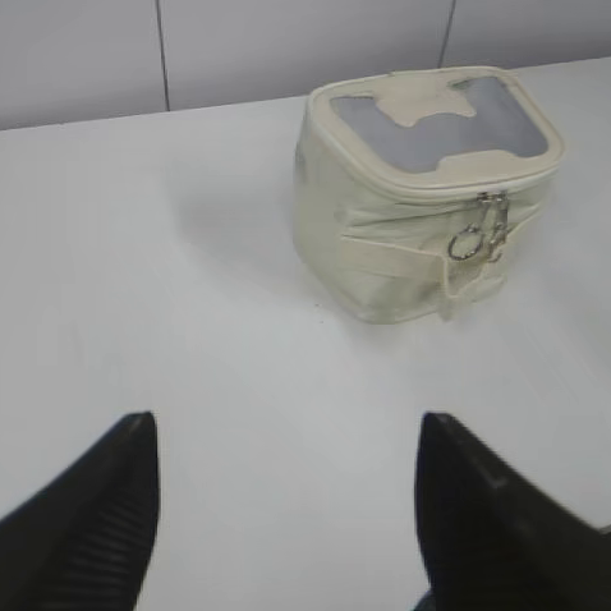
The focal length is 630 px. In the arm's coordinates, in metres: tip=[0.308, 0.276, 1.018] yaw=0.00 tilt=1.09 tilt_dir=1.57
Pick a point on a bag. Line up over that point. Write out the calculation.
Bag: pixel (426, 189)
Going straight down, the gripper lands: below the image
Gap right in the image ≈ 0.092 m
Gap up in the image ≈ 0.255 m
Image right, in the arm's axes = (cos(yaw), sin(yaw)) = (cos(0.00), sin(0.00)) = (1.000, 0.000)
Image up, in the arm's axes = (-sin(yaw), cos(yaw)) = (0.000, 1.000)
Move = gap right × image right + gap up × image up = 0.092 × (1.000, 0.000) + 0.255 × (0.000, 1.000) = (0.092, 0.255) m
Target = tip + move = (0.308, 0.276) + (0.092, 0.255) = (0.400, 0.531) m
Distance to move = √(0.092² + 0.255²) = 0.271 m
Already lined up (within 0.02 m)? 0.271 ≥ 0.02, so no
